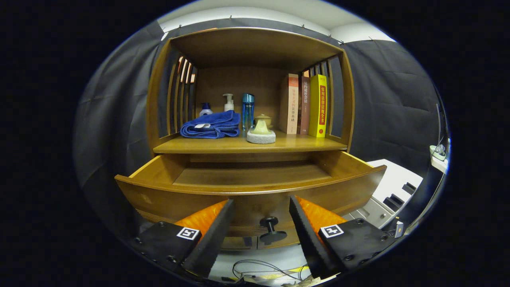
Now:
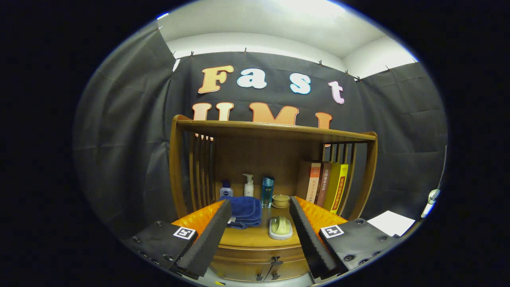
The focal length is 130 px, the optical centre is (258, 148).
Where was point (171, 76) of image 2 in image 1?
[159, 43]
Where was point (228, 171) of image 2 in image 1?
[208, 95]
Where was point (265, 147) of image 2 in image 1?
[244, 72]
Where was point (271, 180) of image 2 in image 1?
[251, 96]
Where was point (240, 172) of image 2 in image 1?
[221, 94]
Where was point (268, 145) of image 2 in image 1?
[248, 70]
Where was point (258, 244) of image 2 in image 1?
[231, 146]
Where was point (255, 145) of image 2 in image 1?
[234, 71]
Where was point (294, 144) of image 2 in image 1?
[273, 70]
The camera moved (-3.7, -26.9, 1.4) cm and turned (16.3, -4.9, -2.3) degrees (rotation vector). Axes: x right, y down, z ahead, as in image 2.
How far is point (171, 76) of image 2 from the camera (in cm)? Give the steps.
Same point in image 1: (159, 43)
Lens distortion: too large to triangulate
Depth ~ 83.1 cm
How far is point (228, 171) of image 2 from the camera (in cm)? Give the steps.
Same point in image 1: (208, 95)
Lens distortion: too large to triangulate
Depth ~ 63.7 cm
